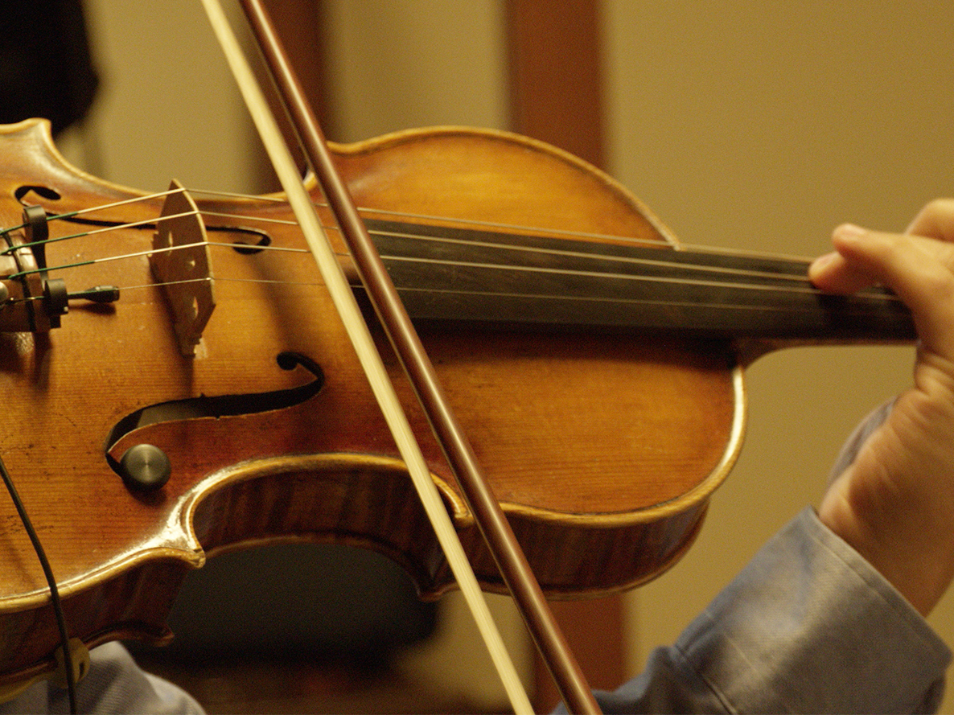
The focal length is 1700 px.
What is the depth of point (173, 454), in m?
0.411
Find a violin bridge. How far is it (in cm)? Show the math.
Position in the image: (184, 268)
Opposite edges: (174, 182), (192, 355)
Size in the image = √((192 - 174)² + (355 - 182)²) = 174 px
Physical size ≈ 4.4 cm
Depth = focal length × physical size / size in the image = 1700 × 4.4 / 174 = 43.0 cm
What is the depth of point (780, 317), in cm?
52.1
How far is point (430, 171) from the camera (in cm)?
52.2
